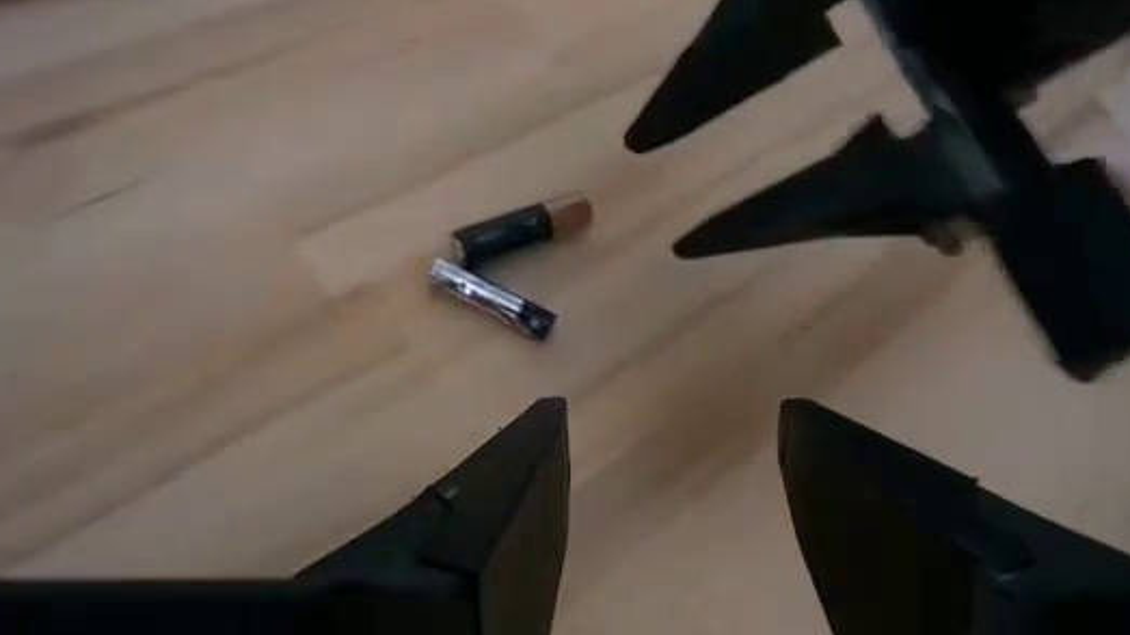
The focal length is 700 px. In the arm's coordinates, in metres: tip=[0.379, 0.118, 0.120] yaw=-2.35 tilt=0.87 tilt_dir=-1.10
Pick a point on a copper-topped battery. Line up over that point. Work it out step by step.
Copper-topped battery: at (549, 221)
Spot straight below the gripper: (512, 535)
Offset right in the picture ≈ 0.004 m
Offset up in the picture ≈ 0.101 m
Picture right, in the arm's axes = (cos(yaw), sin(yaw)) = (cos(-2.35), sin(-2.35)) = (-0.703, -0.711)
Picture up, in the arm's axes = (-sin(yaw), cos(yaw)) = (0.711, -0.703)
Move = offset right × picture right + offset up × picture up = 0.004 × (-0.703, -0.711) + 0.101 × (0.711, -0.703) = (0.069, -0.074) m
Goal = tip + move = (0.379, 0.118) + (0.069, -0.074) = (0.448, 0.044) m
Length of the move = √(0.069² + (-0.074)²) = 0.101 m
Lined up before the move (within 0.02 m)? 0.101 ≥ 0.02, so no
